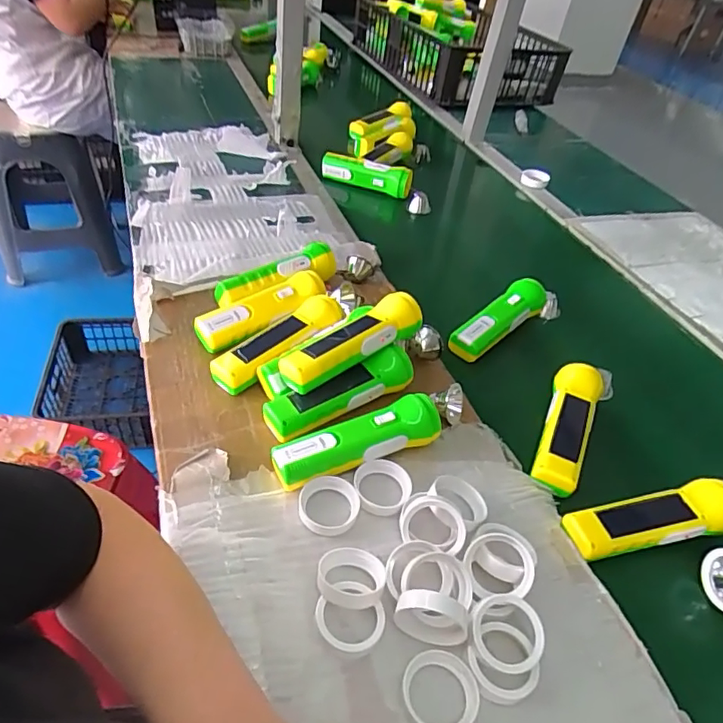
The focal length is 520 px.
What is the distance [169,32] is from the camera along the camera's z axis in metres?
0.997

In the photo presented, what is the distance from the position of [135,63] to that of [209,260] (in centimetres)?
57.4

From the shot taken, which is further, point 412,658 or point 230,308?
point 230,308

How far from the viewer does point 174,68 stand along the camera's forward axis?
103.1cm

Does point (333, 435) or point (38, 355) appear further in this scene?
point (38, 355)

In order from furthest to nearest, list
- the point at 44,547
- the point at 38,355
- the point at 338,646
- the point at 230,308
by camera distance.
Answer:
the point at 38,355, the point at 230,308, the point at 338,646, the point at 44,547

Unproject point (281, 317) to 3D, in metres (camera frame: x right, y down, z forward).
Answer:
(-0.091, -0.048, 0.590)

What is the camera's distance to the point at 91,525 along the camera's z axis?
31.3 centimetres

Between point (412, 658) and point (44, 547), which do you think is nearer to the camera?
point (44, 547)

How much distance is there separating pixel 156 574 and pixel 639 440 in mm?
603

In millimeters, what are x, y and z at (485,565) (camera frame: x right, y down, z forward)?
(100, 167, 421)

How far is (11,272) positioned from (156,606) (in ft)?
4.540

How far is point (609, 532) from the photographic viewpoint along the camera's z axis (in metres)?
0.461

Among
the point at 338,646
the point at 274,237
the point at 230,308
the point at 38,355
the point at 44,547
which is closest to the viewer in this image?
the point at 44,547

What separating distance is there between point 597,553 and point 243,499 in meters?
0.312

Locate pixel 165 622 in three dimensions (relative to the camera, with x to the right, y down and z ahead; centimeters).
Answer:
(-11.6, 15.4, 29.3)

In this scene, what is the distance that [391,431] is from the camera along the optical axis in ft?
1.607

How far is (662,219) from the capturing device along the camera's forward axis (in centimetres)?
92.7

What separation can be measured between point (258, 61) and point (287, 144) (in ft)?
1.097

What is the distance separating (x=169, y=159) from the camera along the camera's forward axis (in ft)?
2.626

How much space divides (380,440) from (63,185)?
4.532ft

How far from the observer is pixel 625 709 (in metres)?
0.369

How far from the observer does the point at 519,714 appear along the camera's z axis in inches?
14.24
